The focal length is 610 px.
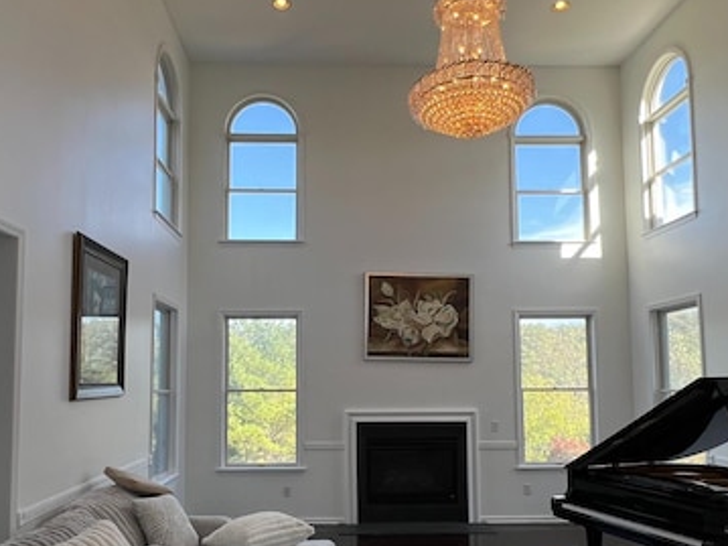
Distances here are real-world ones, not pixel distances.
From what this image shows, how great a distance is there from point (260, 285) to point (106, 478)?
332cm

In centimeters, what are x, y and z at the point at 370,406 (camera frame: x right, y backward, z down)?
(6, -684, 156)

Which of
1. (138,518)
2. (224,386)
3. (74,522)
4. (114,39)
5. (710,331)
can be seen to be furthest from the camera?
(224,386)

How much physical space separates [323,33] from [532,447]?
515 cm

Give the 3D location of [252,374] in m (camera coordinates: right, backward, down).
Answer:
(-1.30, -6.91, 1.20)

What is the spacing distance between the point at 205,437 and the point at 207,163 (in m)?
3.16

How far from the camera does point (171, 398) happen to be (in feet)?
20.8

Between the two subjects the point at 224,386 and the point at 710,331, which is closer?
the point at 710,331

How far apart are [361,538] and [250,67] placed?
5443 millimetres

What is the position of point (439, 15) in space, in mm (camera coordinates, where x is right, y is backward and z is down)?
(465, -4056, -1600)

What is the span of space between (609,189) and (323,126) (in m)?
3.49

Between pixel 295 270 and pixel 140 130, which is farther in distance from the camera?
pixel 295 270

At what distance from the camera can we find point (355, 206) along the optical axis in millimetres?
7262

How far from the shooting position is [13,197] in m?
3.07

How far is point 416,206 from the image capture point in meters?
7.31

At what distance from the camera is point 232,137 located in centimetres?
734

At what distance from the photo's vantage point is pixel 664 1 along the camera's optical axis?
254 inches

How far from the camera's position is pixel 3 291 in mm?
3005

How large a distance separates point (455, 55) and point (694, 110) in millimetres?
3322

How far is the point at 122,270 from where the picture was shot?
4.58 m

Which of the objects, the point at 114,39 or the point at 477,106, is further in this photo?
the point at 114,39

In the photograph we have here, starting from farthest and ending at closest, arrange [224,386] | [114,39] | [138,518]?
[224,386] > [114,39] > [138,518]

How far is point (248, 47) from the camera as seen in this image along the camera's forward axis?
7.04 meters
